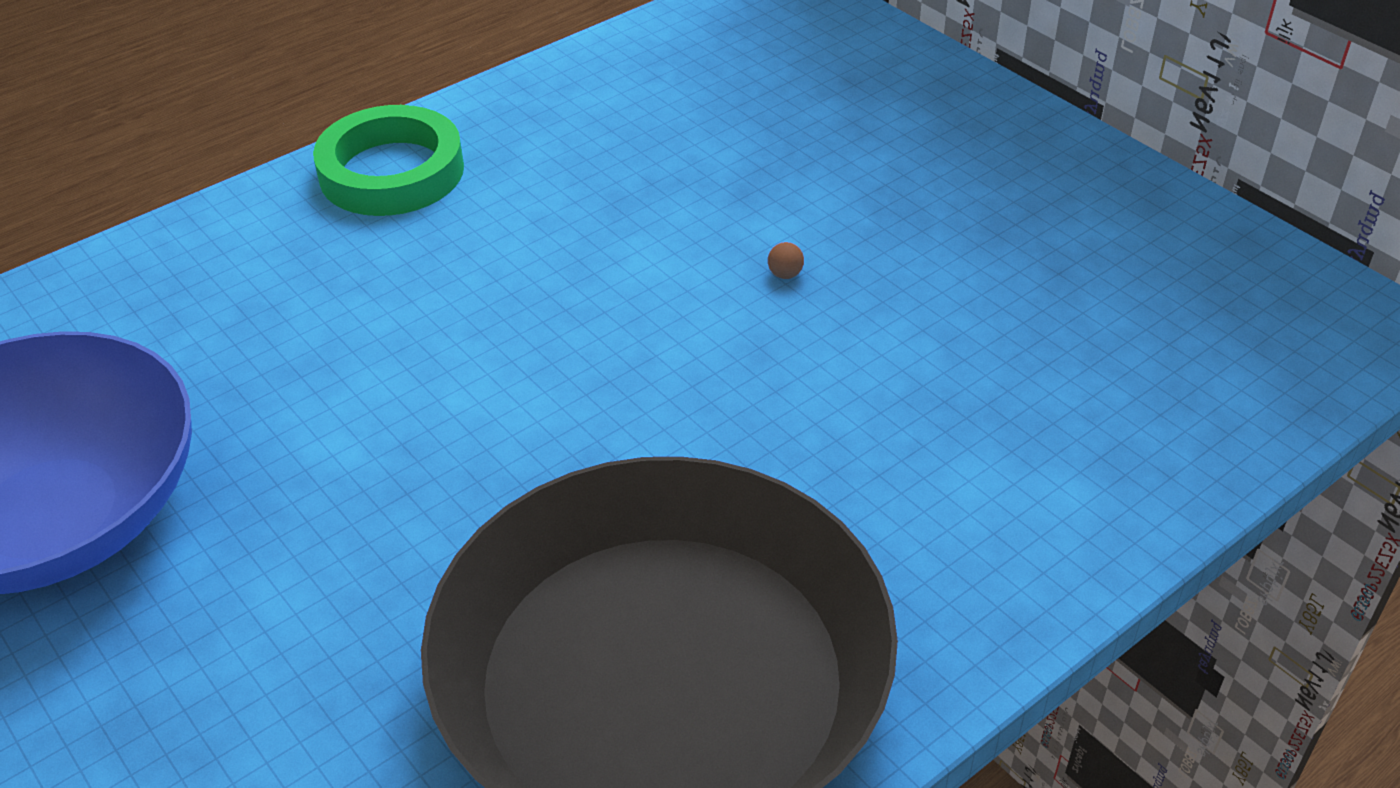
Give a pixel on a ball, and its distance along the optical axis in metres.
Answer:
(785, 260), 0.996 metres

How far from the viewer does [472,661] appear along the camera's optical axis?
0.773m

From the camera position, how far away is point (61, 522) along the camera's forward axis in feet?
2.823

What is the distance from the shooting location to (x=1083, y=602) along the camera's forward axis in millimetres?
813

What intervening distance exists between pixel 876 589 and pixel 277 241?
528 mm

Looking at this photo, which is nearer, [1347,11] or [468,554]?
[468,554]

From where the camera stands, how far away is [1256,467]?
2.895ft

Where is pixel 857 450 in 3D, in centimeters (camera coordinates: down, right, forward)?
(3.4, 9.6, 89.7)

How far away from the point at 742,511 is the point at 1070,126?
48.8 cm

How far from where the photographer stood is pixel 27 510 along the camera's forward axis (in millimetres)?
868

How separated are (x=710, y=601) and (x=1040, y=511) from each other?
8.00 inches

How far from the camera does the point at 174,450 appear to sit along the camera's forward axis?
2.854 ft

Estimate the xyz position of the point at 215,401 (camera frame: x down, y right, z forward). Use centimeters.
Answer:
(0.5, -30.7, 93.7)

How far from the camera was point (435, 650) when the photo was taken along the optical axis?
0.748 m

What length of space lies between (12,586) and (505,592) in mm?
258

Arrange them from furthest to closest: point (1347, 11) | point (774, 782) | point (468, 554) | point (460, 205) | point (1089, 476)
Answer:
point (460, 205), point (1347, 11), point (1089, 476), point (468, 554), point (774, 782)

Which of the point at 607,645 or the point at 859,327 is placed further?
the point at 859,327

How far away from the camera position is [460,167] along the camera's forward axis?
109.9cm
